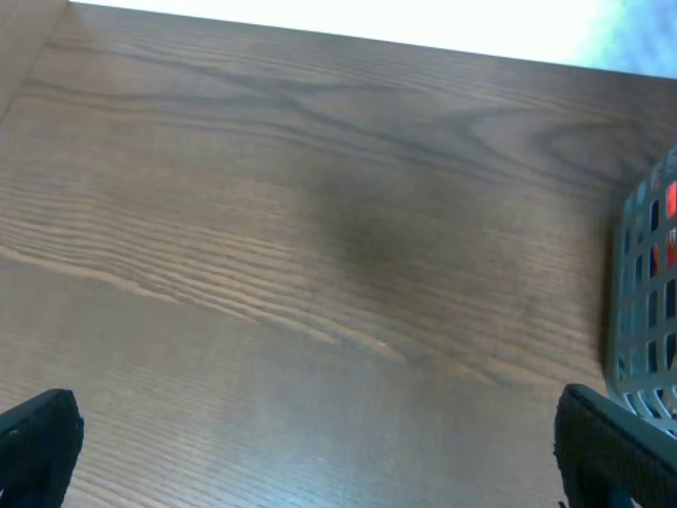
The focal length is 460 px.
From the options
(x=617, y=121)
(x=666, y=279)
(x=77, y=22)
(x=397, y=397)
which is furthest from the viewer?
(x=77, y=22)

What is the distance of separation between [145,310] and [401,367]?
249 millimetres

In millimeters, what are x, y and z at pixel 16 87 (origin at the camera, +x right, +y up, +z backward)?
(-400, 207, -536)

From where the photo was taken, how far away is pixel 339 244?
1.499 feet

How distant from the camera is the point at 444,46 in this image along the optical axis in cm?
53.7

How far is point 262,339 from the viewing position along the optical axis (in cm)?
42.5

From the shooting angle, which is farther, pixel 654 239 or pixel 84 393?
pixel 84 393

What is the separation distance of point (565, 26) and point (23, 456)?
0.56m

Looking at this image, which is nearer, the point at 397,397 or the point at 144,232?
the point at 397,397

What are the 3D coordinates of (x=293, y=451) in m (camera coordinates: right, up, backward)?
(-0.039, -0.168, -0.390)

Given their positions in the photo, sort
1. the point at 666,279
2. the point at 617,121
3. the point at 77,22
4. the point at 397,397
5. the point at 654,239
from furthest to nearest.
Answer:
the point at 77,22 → the point at 617,121 → the point at 397,397 → the point at 654,239 → the point at 666,279

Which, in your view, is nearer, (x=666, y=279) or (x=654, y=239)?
(x=666, y=279)

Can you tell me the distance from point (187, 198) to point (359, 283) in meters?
0.20

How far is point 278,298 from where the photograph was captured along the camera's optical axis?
43.8 centimetres

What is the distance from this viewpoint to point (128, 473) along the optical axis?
1.264ft

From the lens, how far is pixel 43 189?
48.8 centimetres

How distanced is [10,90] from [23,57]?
0.05 meters

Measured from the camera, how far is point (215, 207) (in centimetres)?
47.5

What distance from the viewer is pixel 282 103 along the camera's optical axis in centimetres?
51.9

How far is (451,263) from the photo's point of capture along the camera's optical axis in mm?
447

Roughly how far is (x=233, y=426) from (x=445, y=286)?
229mm

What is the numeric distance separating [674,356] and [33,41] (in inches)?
28.39

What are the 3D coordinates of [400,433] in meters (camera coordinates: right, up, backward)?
(0.051, -0.151, -0.395)
